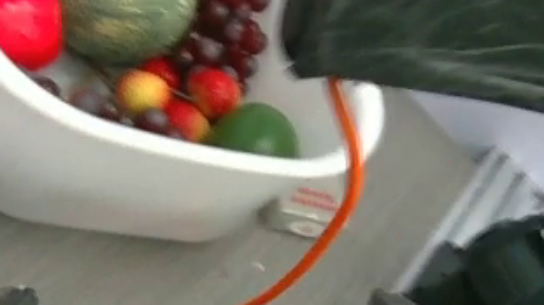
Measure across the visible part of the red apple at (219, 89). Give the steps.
True span ≈ 3.6 cm
Opposite edges: (193, 102), (236, 81)
Span in the image = √((236 - 193)² + (102 - 81)²) = 48 px
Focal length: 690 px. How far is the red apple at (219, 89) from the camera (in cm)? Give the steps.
Depth = focal length × true span / span in the image = 690 × 3.6 / 48 = 51.8 cm
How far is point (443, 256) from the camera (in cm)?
66.2
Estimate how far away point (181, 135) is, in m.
0.472
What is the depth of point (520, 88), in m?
0.089
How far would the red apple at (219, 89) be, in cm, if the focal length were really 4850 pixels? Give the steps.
Depth = focal length × true span / span in the image = 4850 × 3.6 / 48 = 363.8 cm
